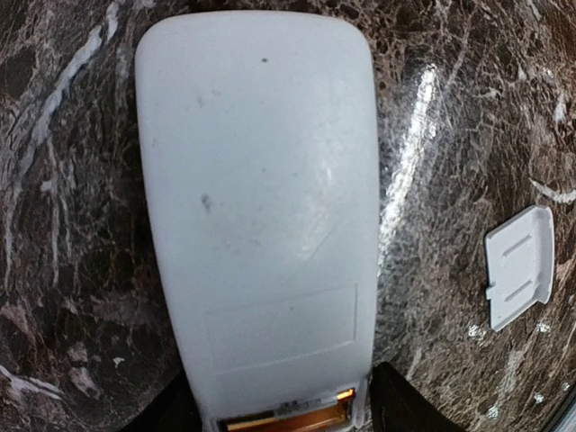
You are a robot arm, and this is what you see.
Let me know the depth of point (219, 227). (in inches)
2.4 in
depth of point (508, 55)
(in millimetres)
82 mm
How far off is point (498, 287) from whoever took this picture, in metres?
0.102 m
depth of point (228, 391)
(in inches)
2.8 in
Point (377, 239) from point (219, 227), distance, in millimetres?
38 mm
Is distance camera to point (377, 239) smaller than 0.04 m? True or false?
False
